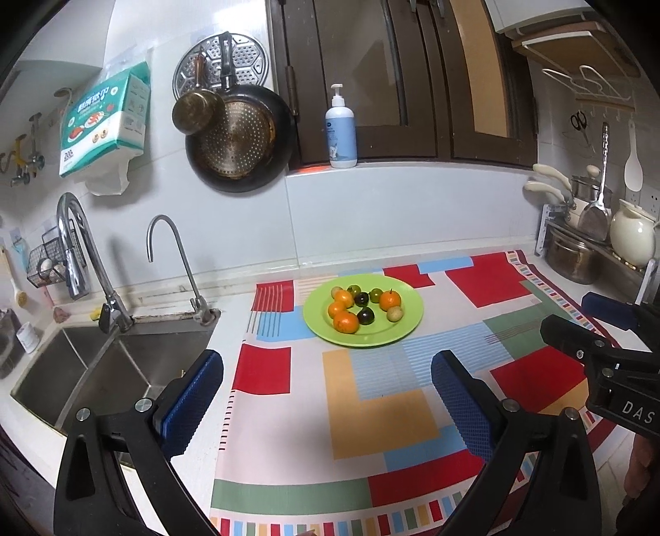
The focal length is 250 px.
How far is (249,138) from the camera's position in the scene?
0.392 metres

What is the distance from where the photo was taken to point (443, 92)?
445 mm

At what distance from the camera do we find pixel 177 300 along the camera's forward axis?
1.859 feet

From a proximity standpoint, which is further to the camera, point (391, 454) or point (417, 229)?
point (417, 229)

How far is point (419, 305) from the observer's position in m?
0.433

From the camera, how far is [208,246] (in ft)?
1.744

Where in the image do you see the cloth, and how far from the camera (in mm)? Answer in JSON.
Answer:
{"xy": [384, 417], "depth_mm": 272}

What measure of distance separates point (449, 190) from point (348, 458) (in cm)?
55.2

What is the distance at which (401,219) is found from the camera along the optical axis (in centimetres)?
53.8

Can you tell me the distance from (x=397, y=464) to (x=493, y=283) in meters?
0.456

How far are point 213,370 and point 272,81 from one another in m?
0.516

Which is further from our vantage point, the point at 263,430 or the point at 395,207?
the point at 395,207

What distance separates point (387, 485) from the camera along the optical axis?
0.193m

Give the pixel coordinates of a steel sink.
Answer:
(95, 371)

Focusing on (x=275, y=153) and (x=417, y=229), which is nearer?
(x=275, y=153)

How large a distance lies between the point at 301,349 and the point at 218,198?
1.151ft

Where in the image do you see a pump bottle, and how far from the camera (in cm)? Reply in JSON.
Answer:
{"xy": [341, 128], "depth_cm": 43.7}

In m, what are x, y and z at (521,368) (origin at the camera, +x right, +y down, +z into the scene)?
(0.295, 0.134, 0.283)

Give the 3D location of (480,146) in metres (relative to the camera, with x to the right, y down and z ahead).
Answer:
(0.406, -0.352, 0.513)

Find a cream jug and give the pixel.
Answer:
[631,235]

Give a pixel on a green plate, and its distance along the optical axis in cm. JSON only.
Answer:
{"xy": [406, 326], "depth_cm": 39.1}

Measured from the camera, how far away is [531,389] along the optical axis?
9.65 inches
